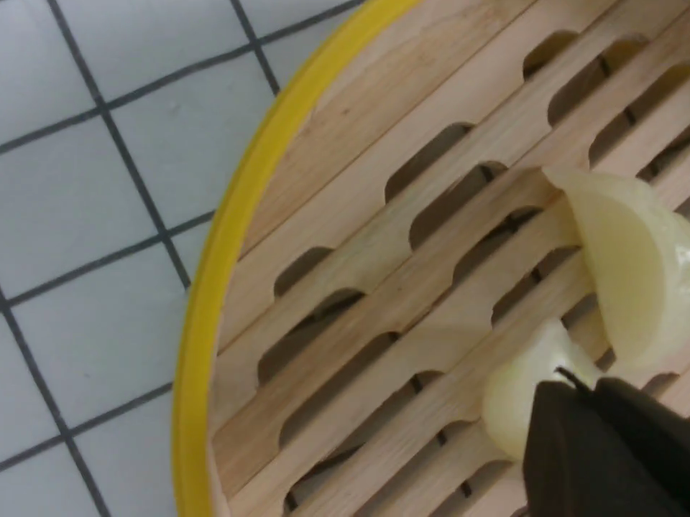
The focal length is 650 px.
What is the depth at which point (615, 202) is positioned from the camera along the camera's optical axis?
5.68 inches

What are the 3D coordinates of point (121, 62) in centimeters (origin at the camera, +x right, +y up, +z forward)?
(-6.4, 5.6, 18.6)

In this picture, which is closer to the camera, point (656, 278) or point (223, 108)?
point (656, 278)

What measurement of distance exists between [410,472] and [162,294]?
0.085m

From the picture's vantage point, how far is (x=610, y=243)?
0.146 m

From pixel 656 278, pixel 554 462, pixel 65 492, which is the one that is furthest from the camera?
pixel 65 492

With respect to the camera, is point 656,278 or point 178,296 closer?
point 656,278

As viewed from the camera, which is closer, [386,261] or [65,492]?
[386,261]

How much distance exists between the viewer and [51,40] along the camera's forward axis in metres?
0.184

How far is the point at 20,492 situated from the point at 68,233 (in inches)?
2.85

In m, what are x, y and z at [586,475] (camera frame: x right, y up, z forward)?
(0.030, -0.027, 0.083)

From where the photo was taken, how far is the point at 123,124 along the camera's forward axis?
0.185 m

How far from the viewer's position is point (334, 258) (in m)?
0.150

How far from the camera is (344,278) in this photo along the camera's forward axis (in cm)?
15.0

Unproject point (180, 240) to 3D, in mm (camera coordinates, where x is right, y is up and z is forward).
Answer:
(-47, 5, 185)

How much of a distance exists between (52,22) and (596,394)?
17.1cm

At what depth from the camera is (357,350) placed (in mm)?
150

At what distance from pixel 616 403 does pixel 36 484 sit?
152 mm

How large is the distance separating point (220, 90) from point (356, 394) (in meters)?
0.098

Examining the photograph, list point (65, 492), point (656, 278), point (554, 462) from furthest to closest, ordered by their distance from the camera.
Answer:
point (65, 492)
point (656, 278)
point (554, 462)

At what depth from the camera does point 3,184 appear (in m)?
0.180

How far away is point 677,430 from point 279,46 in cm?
14.7

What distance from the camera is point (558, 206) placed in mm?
158
